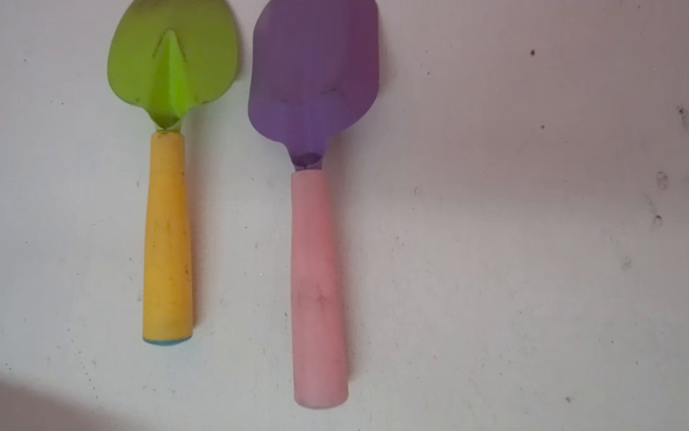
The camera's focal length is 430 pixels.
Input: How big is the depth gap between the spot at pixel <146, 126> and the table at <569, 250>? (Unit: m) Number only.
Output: 0.047
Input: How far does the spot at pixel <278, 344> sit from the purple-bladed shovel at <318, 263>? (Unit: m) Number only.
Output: 0.052
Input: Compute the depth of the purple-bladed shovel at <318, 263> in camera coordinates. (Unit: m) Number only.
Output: 0.194
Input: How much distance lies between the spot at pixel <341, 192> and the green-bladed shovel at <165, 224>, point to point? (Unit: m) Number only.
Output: 0.091
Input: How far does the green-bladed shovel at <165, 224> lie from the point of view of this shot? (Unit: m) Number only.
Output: 0.209
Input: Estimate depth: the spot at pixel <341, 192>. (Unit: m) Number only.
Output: 0.223
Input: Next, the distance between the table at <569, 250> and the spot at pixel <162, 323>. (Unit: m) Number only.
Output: 0.194
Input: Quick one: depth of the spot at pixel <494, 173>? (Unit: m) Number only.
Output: 0.212
